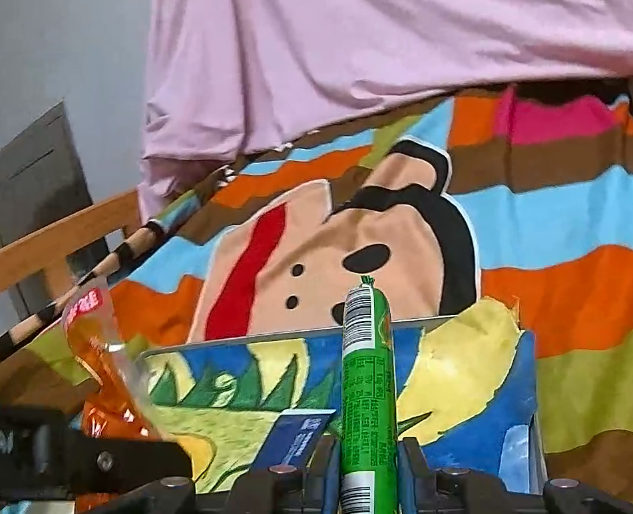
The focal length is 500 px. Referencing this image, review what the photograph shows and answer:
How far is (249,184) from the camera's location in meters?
0.67

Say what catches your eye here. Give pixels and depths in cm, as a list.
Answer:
- green sausage stick (367, 437): 13.6 cm
- pink sheet (496, 4): 52.8 cm

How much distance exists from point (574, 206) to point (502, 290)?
0.10m

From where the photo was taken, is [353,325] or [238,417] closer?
[353,325]

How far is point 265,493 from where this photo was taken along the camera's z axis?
85 mm

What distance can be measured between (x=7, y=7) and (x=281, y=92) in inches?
56.37

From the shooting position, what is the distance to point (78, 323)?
0.616ft

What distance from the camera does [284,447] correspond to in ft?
1.08

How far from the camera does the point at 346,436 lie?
0.14m

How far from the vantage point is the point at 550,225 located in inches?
15.65

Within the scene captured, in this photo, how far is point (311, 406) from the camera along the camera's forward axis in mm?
370

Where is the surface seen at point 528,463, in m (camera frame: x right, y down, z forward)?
(0.115, 0.111, 0.237)

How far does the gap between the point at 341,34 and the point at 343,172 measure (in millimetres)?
294

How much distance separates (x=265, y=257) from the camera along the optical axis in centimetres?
52.5

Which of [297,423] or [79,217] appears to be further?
[79,217]

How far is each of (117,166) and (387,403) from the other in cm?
142.5

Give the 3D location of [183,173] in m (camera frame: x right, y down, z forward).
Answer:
(-0.233, -0.150, 0.846)

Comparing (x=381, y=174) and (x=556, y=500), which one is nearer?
(x=556, y=500)
